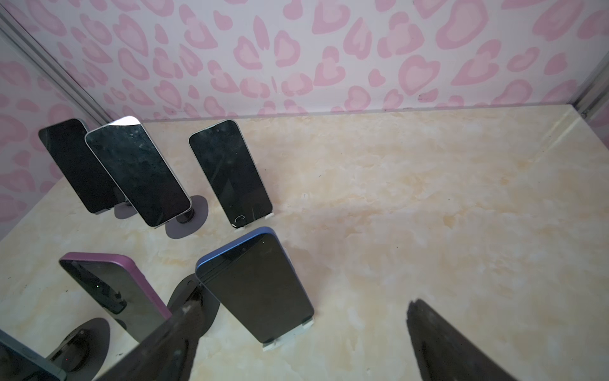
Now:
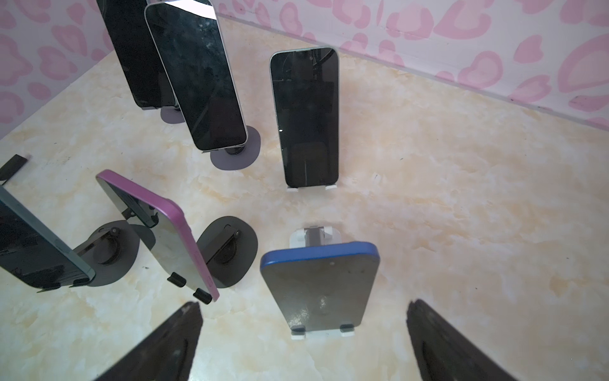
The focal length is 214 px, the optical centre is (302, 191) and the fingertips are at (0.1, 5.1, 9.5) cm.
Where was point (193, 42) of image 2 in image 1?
[127, 147]
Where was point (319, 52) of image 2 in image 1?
[222, 125]
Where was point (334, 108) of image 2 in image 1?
[248, 157]
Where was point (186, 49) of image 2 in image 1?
[123, 154]
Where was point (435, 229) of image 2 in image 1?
[356, 216]
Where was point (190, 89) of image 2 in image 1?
[133, 181]
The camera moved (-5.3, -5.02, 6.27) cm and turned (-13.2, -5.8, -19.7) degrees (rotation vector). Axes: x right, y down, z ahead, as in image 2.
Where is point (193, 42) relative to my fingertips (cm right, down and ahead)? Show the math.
Match in image 1: (127, 147)
Lens distortion: small, but non-square pixels can throw off triangulation
Estimated depth: about 23.0 cm
Right of the camera: about -11.8 cm
Down from the camera: about -15.0 cm
Offset = (right, down, depth) - fingertips = (-11.8, -15.0, 23.0) - (0.1, 5.1, 9.5) = (-11.9, -20.1, 13.5) cm
Between the fingers? no
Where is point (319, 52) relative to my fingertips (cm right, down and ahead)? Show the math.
Match in image 1: (222, 125)
Lens distortion: small
With the camera's turn undone = (222, 125) rotated by (13.2, 5.8, 19.7) degrees = (275, 47)
Shift in x = 275 - 319 = -44 px
Pixels from centre = 275 - 302 = -27 px
Depth = (focal length * move right - pixels from centre * move ahead) / shift = (214 * (-5.3) - (-27) * 6.27) / (-44) = (-1134.2 - (-169.29)) / (-44) = -964.91 / (-44) = 21.9 cm
Right of the camera: about 1.8 cm
Down from the camera: about -13.3 cm
Offset = (right, down, depth) - fingertips = (1.8, -13.3, 21.9) - (0.1, 5.1, 9.5) = (1.7, -18.4, 12.4) cm
Between the fingers? no
